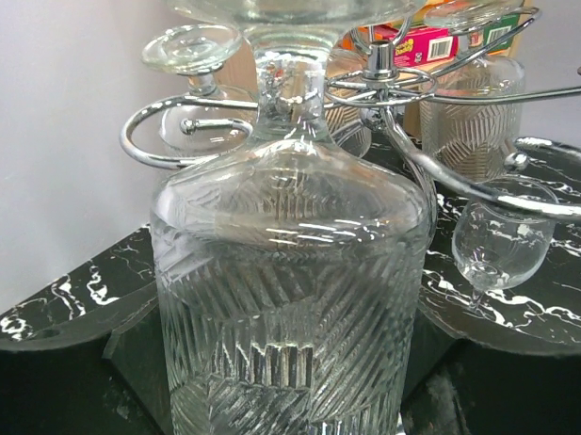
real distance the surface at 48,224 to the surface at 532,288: 65.3 centimeters.
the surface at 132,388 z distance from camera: 8.5 centimeters.
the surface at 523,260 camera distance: 31.3 centimeters.
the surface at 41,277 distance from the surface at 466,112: 57.8 centimeters.
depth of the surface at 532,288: 46.5 centimeters.
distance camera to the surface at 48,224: 50.5 centimeters.
